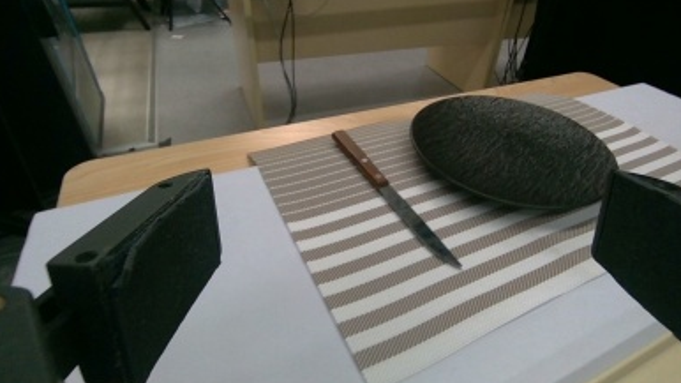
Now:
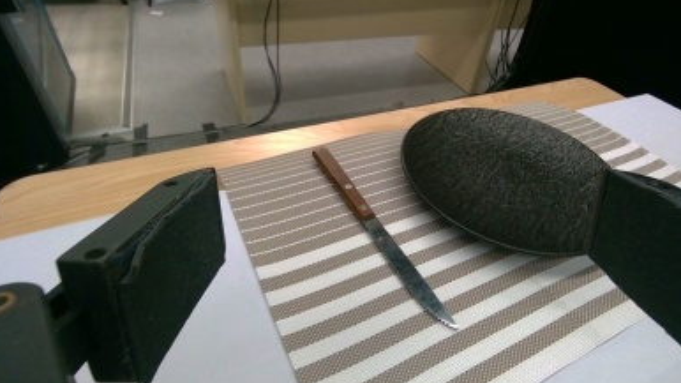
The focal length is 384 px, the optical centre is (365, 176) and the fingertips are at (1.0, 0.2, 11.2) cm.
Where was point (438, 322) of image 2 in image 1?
[445, 263]
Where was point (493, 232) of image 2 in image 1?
[493, 193]
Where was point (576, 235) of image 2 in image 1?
[568, 194]
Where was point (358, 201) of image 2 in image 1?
[374, 171]
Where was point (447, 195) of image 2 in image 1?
[452, 165]
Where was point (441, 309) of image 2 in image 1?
[448, 254]
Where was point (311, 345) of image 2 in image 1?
[337, 279]
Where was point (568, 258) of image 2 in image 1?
[563, 215]
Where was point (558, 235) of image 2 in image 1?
[552, 195]
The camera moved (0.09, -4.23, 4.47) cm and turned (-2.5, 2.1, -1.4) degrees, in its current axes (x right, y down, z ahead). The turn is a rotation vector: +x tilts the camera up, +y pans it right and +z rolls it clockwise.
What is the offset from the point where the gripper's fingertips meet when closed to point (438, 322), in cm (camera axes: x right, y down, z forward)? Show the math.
Same point in image 1: (445, 263)
Lens distortion: small
With the camera's turn undone = (445, 263) rotated by (2.5, -2.1, 1.4) degrees = (428, 247)
Disparity in y = 247 - 322 = -75 px
Pixels from centre = 247 - 176 = 71 px
Depth = (focal length * move down - pixels from centre * move ahead) / disparity = (384 * (-4.23) - 71 * 4.47) / (-75) = (-1624.32 - 317.37) / (-75) = -1941.69 / (-75) = 25.9 cm
Right of the camera = (x - centre x) * depth / focal length = (438 - 365) * 25.9 / 384 = 4.9 cm
Down from the camera = (y - centre y) * depth / focal length = (322 - 176) * 25.9 / 384 = 9.8 cm
Offset = (right, down, depth) - fingertips = (4.9, 9.8, 25.9) - (1.0, 0.2, 11.2) = (3.9, 9.6, 14.7) cm
Between the fingers? no
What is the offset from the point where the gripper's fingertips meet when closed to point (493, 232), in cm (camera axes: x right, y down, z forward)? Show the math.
Same point in image 1: (493, 193)
Lens distortion: small
With the camera's turn undone = (493, 193) rotated by (2.5, -2.1, 1.4) degrees = (477, 179)
Disparity in y = 179 - 232 = -53 px
Pixels from centre = 179 - 176 = 3 px
Depth = (focal length * move down - pixels from centre * move ahead) / disparity = (384 * (-4.23) - 3 * 4.47) / (-53) = (-1624.32 - 13.41) / (-53) = -1637.73 / (-53) = 30.9 cm
Right of the camera = (x - centre x) * depth / focal length = (493 - 365) * 30.9 / 384 = 10.3 cm
Down from the camera = (y - centre y) * depth / focal length = (232 - 176) * 30.9 / 384 = 4.5 cm
Offset = (right, down, depth) - fingertips = (10.3, 4.5, 30.9) - (1.0, 0.2, 11.2) = (9.3, 4.3, 19.7) cm
Between the fingers? no
